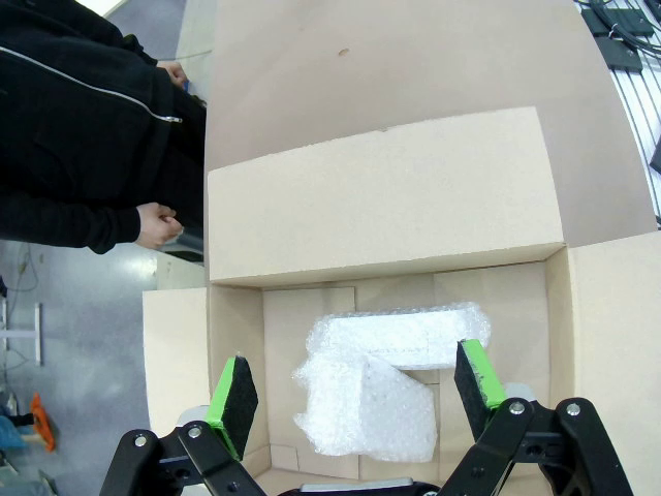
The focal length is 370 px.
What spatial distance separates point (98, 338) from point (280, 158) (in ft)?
6.983

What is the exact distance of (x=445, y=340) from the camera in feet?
1.020

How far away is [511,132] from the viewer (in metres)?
0.283

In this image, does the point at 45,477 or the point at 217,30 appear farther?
the point at 45,477

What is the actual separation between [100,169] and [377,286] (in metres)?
0.501

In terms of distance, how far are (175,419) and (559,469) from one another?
418 millimetres

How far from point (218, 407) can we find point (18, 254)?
12.084 feet

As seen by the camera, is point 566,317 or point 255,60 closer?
point 566,317

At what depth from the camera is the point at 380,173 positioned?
32.2 cm

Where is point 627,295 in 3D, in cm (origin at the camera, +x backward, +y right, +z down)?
(-22.7, 23.6, 3.3)

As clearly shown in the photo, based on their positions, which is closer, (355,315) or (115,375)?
(355,315)

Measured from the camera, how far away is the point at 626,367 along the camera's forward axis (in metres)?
0.222

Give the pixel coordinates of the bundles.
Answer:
(362, 408)

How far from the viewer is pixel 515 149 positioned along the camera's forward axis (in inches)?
11.05

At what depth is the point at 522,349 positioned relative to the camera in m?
0.350

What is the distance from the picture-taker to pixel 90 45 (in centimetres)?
47.2

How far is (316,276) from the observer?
0.377 meters

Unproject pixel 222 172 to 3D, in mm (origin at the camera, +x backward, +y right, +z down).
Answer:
(-386, -115, -87)
